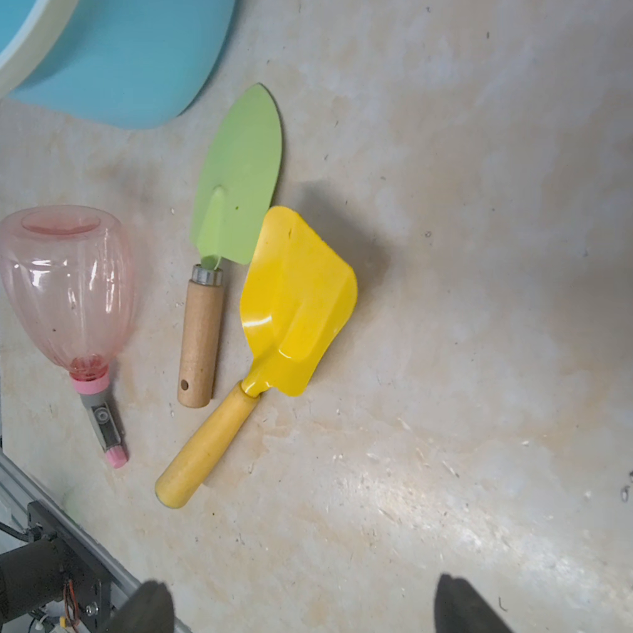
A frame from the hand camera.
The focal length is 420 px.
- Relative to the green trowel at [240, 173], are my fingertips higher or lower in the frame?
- In the frame, the fingertips appear lower than the green trowel at [240, 173].
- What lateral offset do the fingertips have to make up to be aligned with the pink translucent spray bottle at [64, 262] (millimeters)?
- Something like 161 millimeters left.
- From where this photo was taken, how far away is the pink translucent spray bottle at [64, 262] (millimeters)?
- That's 279 millimeters.
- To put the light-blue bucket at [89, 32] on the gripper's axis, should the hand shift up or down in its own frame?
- It's up in the gripper's frame.
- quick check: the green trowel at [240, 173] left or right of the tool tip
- From what I can see, left.
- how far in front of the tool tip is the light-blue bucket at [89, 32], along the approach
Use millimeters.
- Around 169 millimeters forward.
